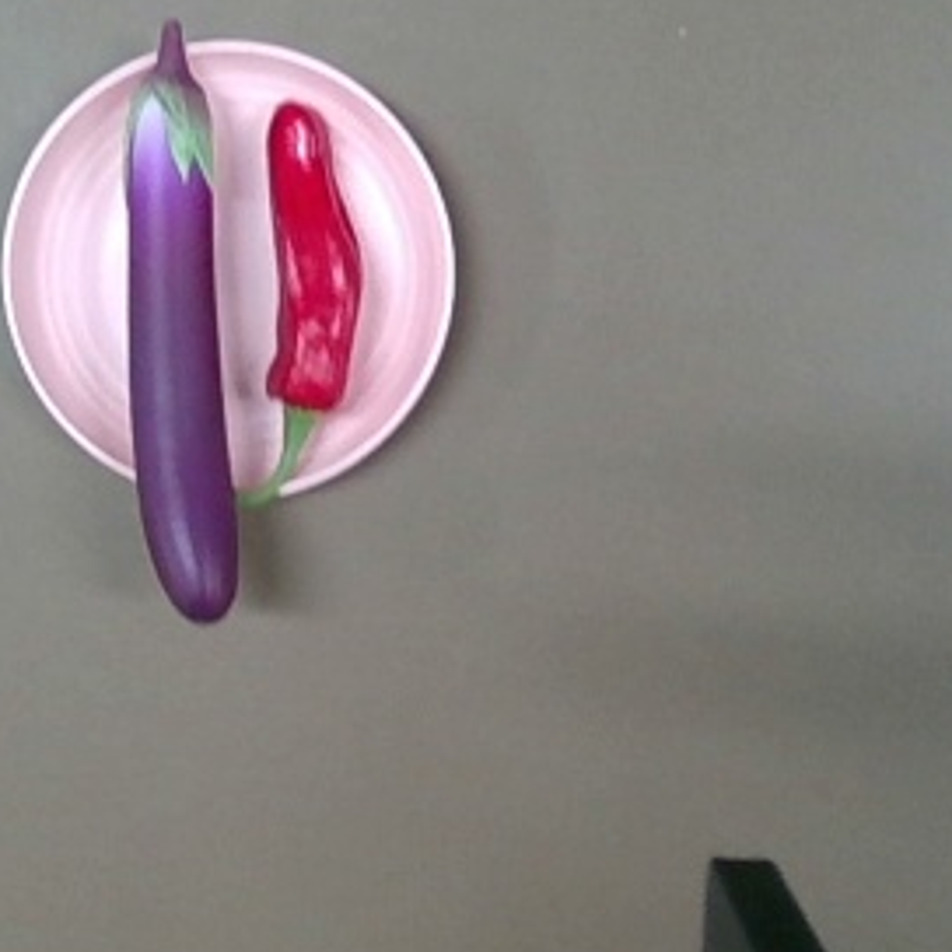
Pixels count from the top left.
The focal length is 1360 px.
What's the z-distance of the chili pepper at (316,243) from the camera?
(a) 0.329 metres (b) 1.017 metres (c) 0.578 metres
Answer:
(c) 0.578 metres
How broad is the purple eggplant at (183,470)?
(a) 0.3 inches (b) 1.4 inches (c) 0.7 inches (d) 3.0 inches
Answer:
(b) 1.4 inches
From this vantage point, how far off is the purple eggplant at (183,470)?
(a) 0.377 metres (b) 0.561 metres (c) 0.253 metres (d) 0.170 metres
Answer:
(b) 0.561 metres
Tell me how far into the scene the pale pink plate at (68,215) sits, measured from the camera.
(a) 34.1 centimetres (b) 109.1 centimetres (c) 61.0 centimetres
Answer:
(c) 61.0 centimetres
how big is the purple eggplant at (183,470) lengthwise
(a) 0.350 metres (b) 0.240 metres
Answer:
(b) 0.240 metres
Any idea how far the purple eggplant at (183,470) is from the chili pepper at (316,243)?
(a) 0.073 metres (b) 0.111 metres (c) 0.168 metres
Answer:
(b) 0.111 metres
